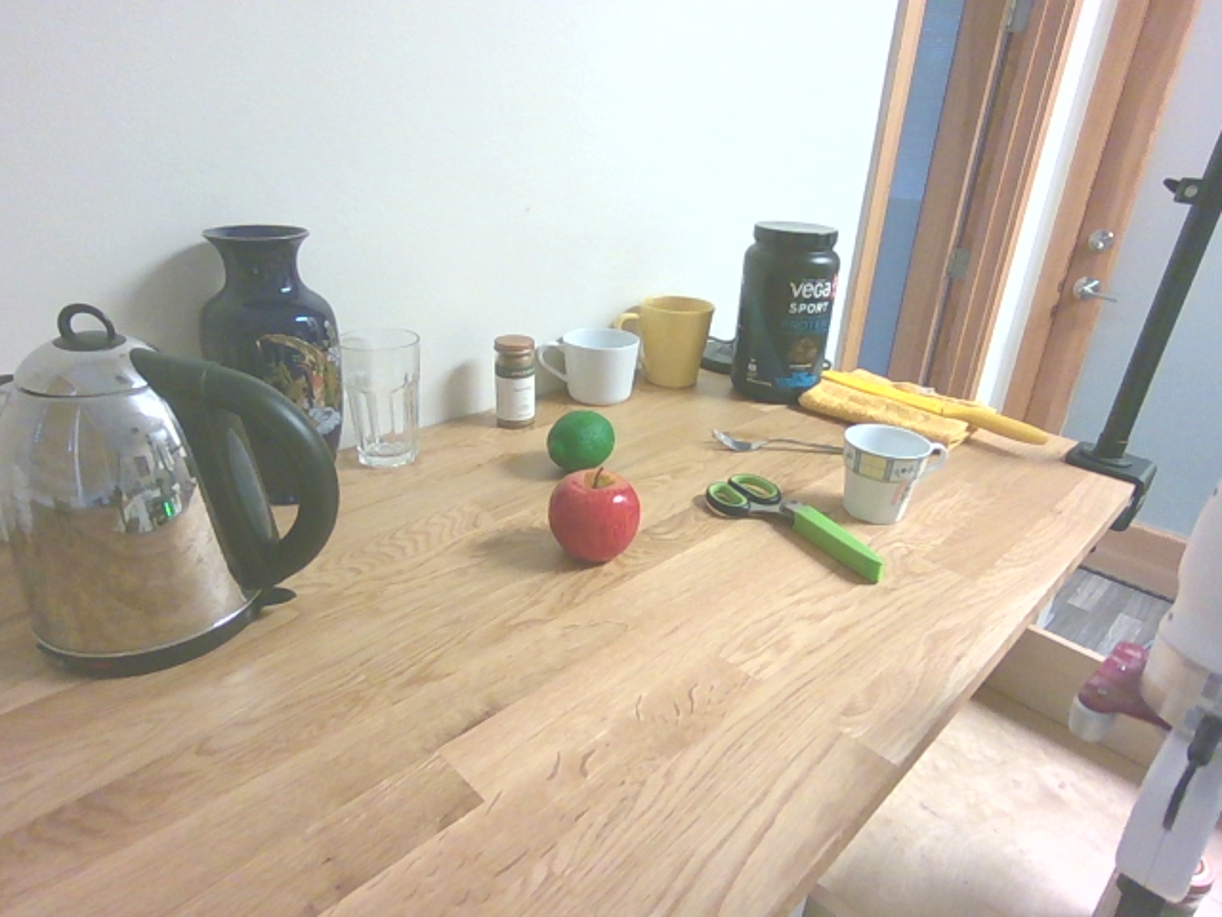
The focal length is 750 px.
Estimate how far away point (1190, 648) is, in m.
0.452
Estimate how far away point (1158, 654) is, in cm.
47.7
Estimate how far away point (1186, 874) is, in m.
0.421
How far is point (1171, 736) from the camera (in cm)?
46.6
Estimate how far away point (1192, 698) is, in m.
0.451
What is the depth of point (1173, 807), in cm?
41.6
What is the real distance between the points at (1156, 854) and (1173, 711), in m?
0.086
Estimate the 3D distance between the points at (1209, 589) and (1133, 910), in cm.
22.8
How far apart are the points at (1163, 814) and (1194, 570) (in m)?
0.142
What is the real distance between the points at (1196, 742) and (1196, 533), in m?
0.122
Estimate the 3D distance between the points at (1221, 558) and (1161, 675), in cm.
8.8
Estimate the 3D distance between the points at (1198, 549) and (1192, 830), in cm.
15.9
